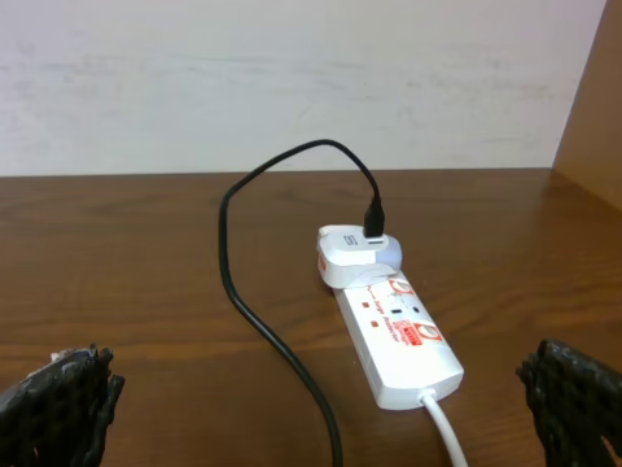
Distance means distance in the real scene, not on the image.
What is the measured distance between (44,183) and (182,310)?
331 millimetres

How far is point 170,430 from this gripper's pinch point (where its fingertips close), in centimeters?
20.5

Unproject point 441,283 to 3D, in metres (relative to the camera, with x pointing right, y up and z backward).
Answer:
(0.127, -0.049, -0.412)

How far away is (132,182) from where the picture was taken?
0.559 meters

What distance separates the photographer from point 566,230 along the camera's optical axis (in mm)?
528

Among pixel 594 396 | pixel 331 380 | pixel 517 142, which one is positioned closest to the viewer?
pixel 594 396

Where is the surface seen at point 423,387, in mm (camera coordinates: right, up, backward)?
(73, -100, -275)

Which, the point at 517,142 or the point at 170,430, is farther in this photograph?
the point at 517,142

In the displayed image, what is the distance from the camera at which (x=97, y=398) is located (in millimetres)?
90

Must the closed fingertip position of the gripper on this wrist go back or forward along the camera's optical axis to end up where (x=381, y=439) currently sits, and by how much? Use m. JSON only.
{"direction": "forward", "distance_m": 0.168}

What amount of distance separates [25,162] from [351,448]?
535mm

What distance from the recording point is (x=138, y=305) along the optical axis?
1.160 ft

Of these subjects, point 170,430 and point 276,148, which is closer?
point 170,430

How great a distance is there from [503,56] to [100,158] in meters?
0.588

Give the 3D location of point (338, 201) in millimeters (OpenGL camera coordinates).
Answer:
(36, 41, -549)

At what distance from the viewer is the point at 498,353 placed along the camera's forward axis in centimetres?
33.5

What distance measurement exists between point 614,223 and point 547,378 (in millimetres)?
583

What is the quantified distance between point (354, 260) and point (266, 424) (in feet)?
0.466

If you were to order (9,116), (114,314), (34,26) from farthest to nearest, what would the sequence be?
(9,116)
(34,26)
(114,314)

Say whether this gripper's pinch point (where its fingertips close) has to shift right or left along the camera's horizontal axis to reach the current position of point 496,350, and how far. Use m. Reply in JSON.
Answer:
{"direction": "right", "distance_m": 0.150}

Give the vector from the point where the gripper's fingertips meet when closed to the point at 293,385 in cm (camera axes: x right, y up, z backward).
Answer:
(-1.1, -7.2, -19.9)

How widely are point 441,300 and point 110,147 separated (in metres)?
0.455

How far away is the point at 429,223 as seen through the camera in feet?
1.700

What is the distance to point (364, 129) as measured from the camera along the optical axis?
2.024 ft

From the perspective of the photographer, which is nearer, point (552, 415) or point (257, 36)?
point (552, 415)

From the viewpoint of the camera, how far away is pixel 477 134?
65.9 cm

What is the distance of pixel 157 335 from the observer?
1.073 ft
